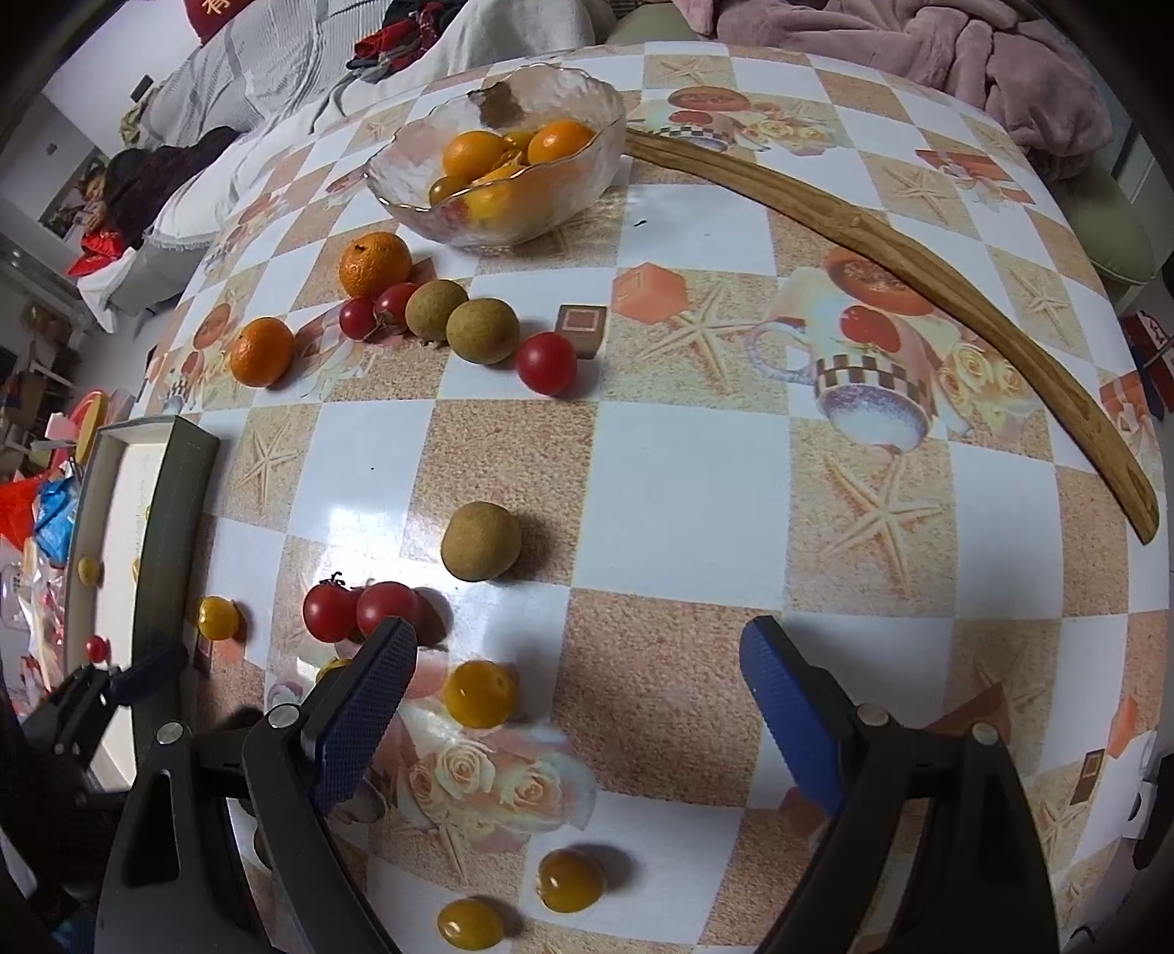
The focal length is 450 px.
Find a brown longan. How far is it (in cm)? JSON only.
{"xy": [481, 541], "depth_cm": 13.0}
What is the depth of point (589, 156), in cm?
13.7
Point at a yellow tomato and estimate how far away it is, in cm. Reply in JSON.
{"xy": [479, 692], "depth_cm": 12.1}
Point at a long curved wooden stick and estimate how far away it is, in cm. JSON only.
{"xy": [902, 271], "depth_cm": 13.4}
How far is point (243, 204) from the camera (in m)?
0.316
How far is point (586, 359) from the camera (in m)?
0.161
